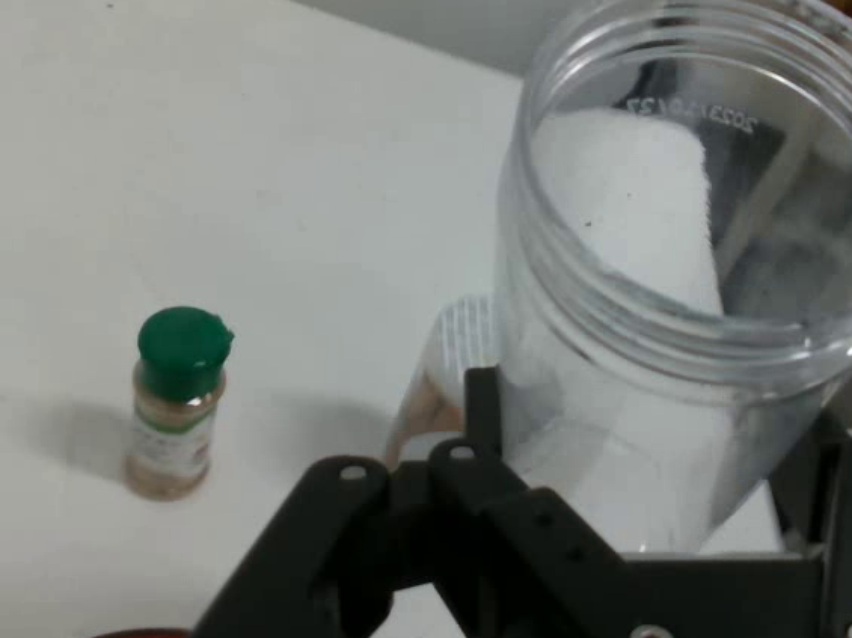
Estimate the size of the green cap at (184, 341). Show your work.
Actual size ≈ 4.0 cm
Edge pixels: (165, 399), (195, 309)
Apparent size = √((195 - 165)² + (399 - 309)²) = 95 px
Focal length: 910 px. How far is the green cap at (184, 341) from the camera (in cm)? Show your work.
Depth = focal length × actual size / apparent size = 910 × 4.0 / 95 = 38.3 cm
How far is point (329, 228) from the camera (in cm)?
60.6
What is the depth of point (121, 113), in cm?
62.0
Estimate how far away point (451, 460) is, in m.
0.15
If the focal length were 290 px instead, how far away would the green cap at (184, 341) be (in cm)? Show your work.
Depth = focal length × actual size / apparent size = 290 × 4.0 / 95 = 12.2 cm
